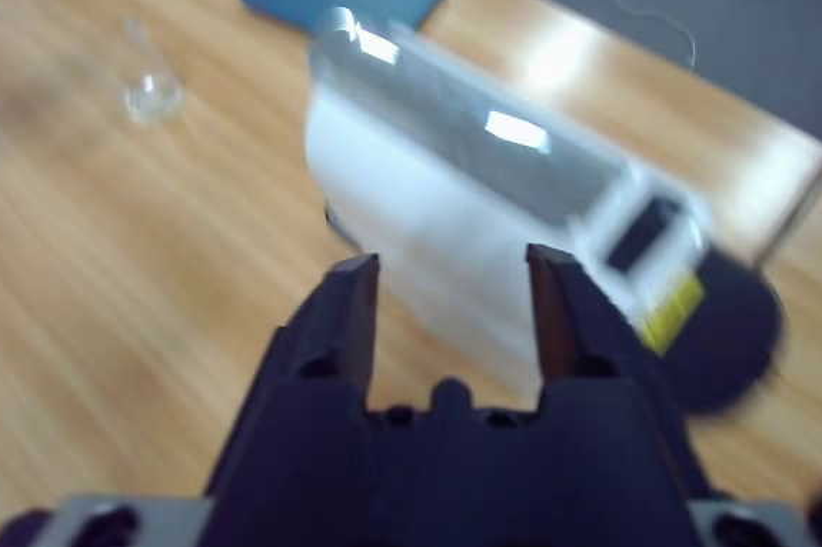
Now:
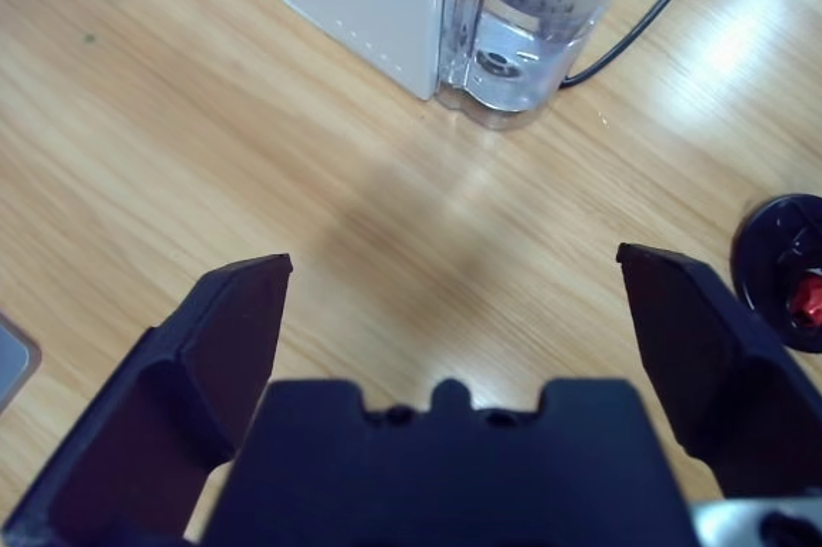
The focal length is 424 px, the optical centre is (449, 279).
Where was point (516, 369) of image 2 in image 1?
out of view
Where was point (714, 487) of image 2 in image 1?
out of view
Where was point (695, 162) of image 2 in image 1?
[763, 460]
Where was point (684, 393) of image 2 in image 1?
on the gripper
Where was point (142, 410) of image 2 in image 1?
on the gripper
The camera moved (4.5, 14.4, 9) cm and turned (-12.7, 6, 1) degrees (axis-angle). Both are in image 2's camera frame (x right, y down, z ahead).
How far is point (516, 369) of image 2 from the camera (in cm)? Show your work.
In image 1: out of view, so can't triangulate
Depth by eye: about 26.9 cm
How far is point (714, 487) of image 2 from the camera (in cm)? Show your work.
In image 1: out of view, so can't triangulate
Depth by eye: about 25.6 cm
